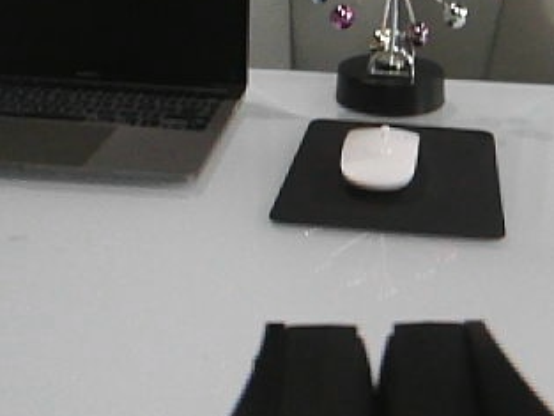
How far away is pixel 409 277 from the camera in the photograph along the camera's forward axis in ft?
1.758

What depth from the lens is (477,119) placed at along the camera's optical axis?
78.2 cm

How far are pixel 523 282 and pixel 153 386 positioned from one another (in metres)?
0.232

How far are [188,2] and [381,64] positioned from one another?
18.7 centimetres

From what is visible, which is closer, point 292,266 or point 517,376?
point 517,376

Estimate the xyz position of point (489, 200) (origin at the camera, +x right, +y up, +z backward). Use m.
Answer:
(0.155, 0.005, -0.627)

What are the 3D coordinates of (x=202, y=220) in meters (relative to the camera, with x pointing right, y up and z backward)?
(-0.050, -0.008, -0.604)

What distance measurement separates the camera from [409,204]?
0.619 metres

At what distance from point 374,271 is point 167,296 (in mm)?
126

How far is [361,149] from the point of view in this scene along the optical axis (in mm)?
652

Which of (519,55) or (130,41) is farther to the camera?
(519,55)

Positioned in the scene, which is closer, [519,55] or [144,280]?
[144,280]

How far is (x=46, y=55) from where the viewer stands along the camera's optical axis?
2.760 feet

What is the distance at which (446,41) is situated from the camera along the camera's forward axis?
978 mm

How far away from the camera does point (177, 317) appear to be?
1.635 feet

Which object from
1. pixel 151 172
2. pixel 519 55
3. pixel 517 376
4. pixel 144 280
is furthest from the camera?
pixel 519 55

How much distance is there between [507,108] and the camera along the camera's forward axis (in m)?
0.806

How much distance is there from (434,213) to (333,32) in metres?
0.473

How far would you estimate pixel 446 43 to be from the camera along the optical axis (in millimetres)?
979

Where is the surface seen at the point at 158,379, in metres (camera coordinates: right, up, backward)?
(-0.058, -0.085, -0.450)

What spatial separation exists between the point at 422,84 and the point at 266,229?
269mm

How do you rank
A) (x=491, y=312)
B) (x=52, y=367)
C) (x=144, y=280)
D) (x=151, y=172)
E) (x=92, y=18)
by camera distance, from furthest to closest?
1. (x=92, y=18)
2. (x=151, y=172)
3. (x=144, y=280)
4. (x=491, y=312)
5. (x=52, y=367)
